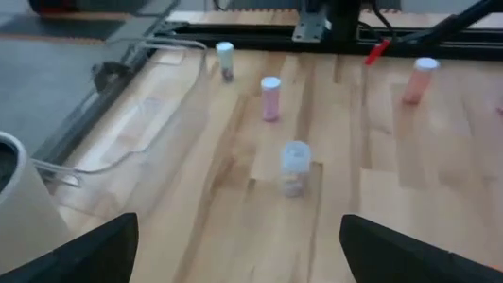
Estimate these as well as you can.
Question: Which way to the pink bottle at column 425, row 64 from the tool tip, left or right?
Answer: Right, as far as I can tell.

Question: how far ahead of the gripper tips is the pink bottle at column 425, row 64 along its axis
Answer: Around 0.337 metres forward.

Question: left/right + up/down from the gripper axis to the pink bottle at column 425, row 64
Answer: Move the gripper 0.275 metres right and 0.053 metres up.

